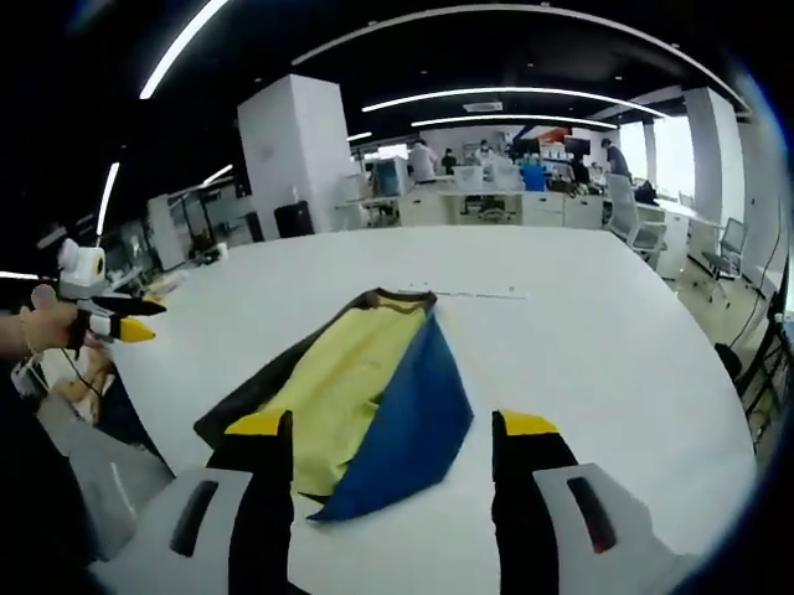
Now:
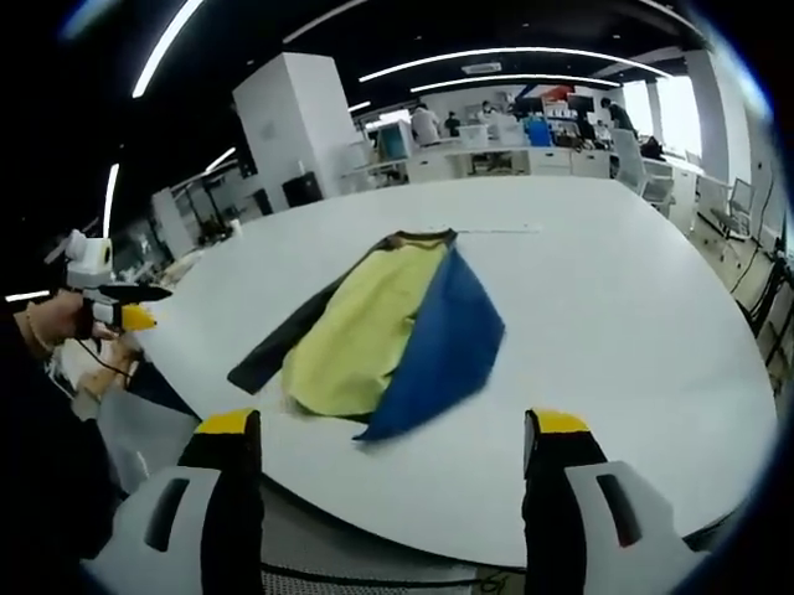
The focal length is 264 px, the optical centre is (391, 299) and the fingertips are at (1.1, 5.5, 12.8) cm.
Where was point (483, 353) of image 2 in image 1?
[447, 443]
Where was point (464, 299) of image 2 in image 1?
[436, 375]
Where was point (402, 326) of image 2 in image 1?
[365, 408]
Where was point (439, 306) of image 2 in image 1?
[410, 382]
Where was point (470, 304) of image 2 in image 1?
[442, 382]
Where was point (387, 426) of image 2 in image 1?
[345, 508]
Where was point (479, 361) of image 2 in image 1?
[443, 451]
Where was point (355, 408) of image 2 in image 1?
[312, 489]
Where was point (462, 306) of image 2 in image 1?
[433, 383]
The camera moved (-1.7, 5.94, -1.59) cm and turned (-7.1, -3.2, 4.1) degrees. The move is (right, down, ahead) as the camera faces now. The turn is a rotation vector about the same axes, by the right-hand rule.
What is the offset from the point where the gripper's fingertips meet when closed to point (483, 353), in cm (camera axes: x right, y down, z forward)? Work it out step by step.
Same point in image 1: (447, 443)
Lens distortion: too large to triangulate
Estimated depth ≈ 28.1 cm
Right of the camera ≈ 10.4 cm
Down from the camera ≈ 6.2 cm
Offset = (right, down, depth) - fingertips = (10.4, 6.2, 28.1) - (1.1, 5.5, 12.8) = (9.3, 0.7, 15.3) cm
Between the fingers? no
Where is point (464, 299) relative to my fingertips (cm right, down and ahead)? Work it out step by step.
Same point in image 1: (436, 375)
Lens distortion: too large to triangulate
Estimated depth ≈ 35.5 cm
Right of the camera ≈ 10.1 cm
Down from the camera ≈ 0.0 cm
Offset = (right, down, depth) - fingertips = (10.1, 0.0, 35.5) - (1.1, 5.5, 12.8) = (9.0, -5.5, 22.7) cm
Between the fingers? no
